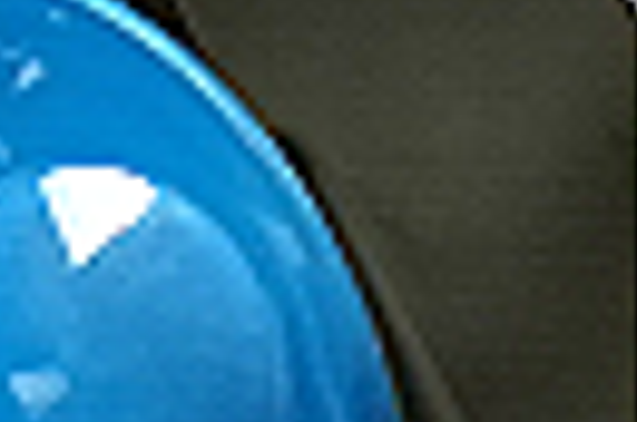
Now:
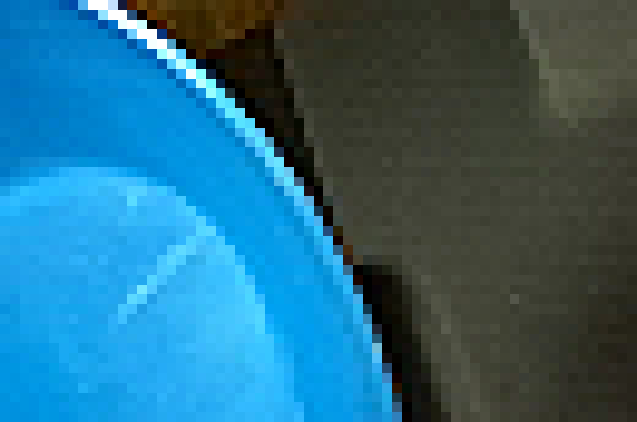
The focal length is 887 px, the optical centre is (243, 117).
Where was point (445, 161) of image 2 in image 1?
[316, 30]
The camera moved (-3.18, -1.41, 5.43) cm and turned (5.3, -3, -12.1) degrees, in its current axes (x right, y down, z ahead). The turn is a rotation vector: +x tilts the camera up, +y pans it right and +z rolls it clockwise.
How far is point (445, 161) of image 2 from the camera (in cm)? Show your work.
Match in image 1: (316, 30)
Lens distortion: small
Without the rotation = (316, 30) rotated by (-5.3, 3, 12.1) degrees = (370, 134)
Disparity in x = 370 - 445 = -75 px
Pixels from centre = 370 - 243 = 127 px
Depth = (focal length · move right - pixels from centre · move ahead) / disparity = (887 · (-3.18) - 127 · 5.43) / (-75) = (-2820.66 - 689.61) / (-75) = -3510.27 / (-75) = 46.8 cm
